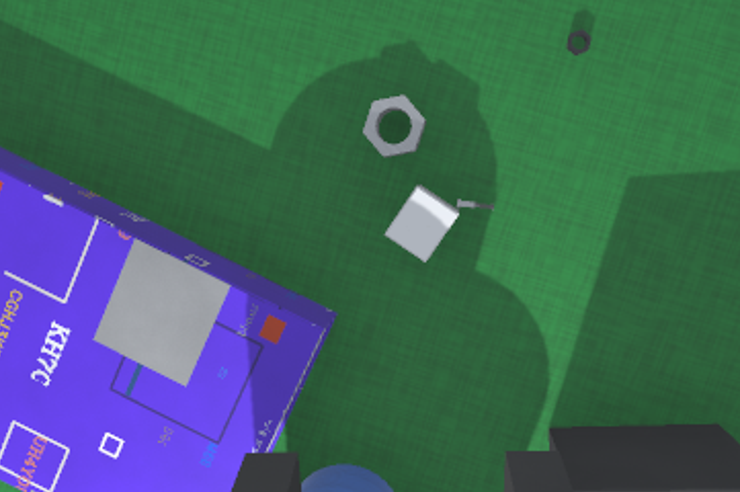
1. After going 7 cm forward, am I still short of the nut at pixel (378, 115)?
yes
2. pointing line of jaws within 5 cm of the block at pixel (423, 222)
yes
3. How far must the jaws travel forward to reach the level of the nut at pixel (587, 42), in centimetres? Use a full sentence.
Along the gripper's pointing direction, the nut at pixel (587, 42) lies ahead of the fingertips by 18.3 cm.
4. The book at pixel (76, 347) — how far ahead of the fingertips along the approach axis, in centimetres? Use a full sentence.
Looking down the gripper's axis, the fingertips are behind the book at pixel (76, 347) by 13.8 cm.
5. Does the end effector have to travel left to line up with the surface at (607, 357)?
no
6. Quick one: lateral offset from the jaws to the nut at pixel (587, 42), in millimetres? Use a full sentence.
The arm's lateral step to align the jaws with the nut at pixel (587, 42) is 82 mm to the right.
